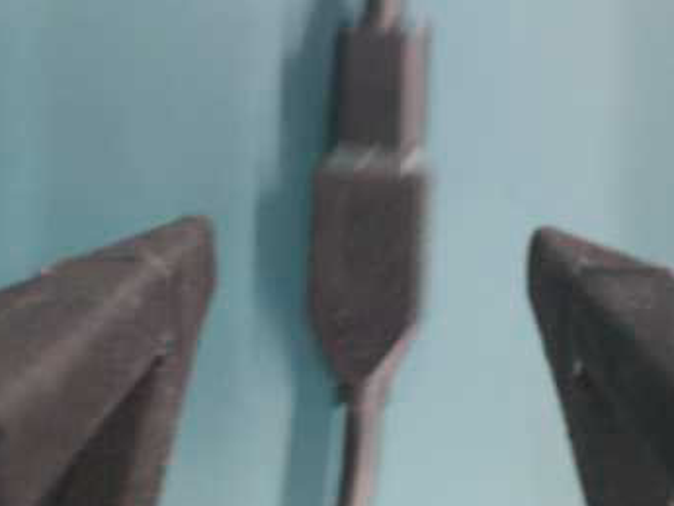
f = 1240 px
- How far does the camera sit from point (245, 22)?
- Roughly 0.193 meters.
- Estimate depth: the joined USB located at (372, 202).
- It's 0.195 meters away.
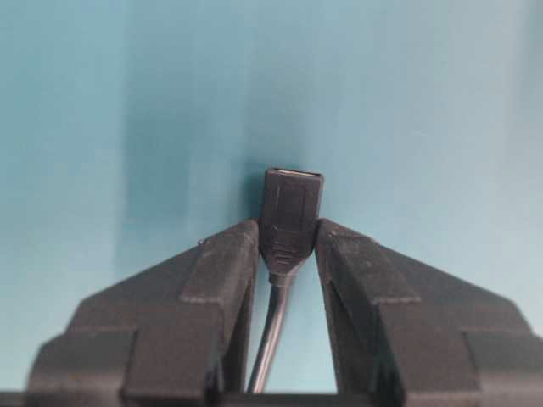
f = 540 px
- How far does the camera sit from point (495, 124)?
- Roughly 0.166 meters.
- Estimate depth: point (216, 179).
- It's 0.169 meters away.
